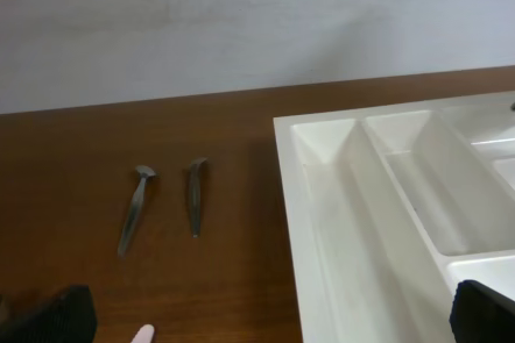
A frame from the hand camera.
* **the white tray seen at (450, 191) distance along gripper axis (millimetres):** 248
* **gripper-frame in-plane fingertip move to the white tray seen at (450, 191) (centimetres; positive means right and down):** (16.8, 10.7)
